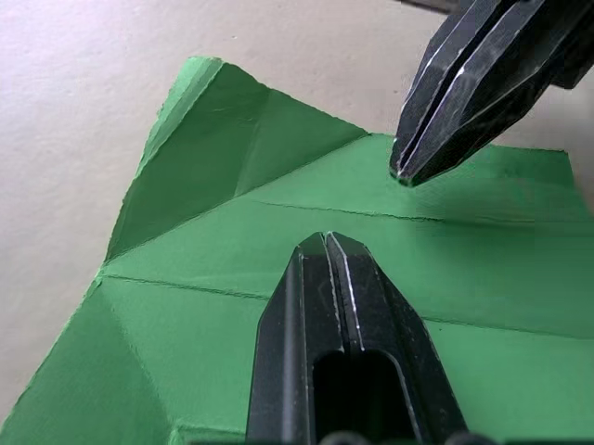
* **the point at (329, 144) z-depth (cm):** 13.1
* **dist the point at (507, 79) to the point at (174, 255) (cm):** 10.1
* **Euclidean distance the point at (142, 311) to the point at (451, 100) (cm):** 9.7
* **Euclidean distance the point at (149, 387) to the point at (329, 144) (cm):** 9.4
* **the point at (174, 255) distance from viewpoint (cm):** 10.1
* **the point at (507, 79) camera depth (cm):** 9.5
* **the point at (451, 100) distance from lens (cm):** 9.8
